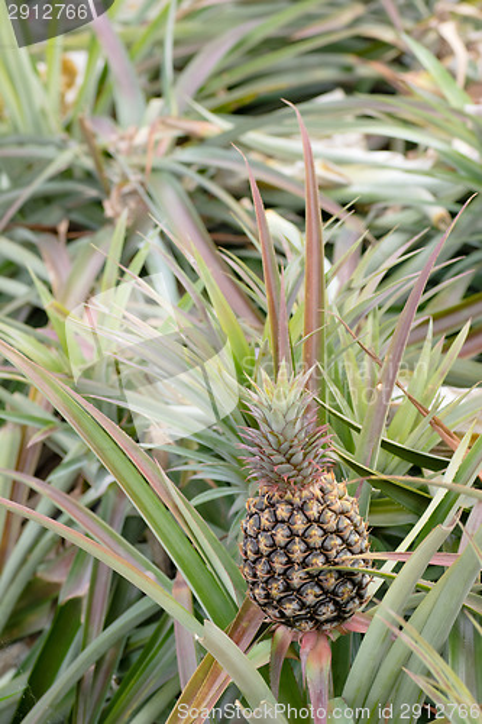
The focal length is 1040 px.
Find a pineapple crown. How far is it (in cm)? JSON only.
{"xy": [284, 433], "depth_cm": 96.6}
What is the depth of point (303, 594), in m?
0.996
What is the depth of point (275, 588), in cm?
99.4
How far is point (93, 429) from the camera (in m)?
1.112
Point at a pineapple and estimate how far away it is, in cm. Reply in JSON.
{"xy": [297, 516], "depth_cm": 99.1}
